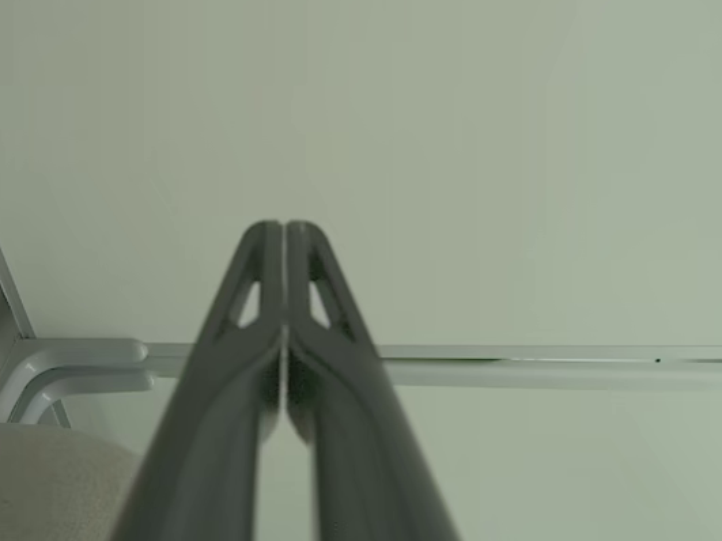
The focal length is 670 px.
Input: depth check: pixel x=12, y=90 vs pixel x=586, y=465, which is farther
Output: Pixel x=586, y=465
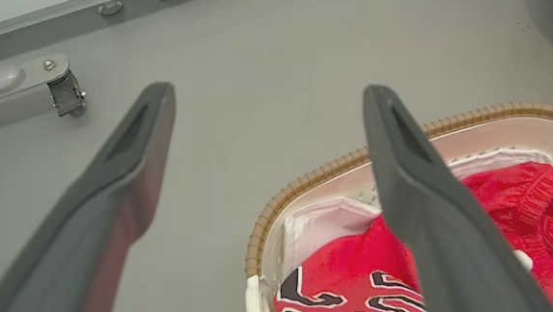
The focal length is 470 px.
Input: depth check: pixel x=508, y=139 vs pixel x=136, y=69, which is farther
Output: Pixel x=136, y=69
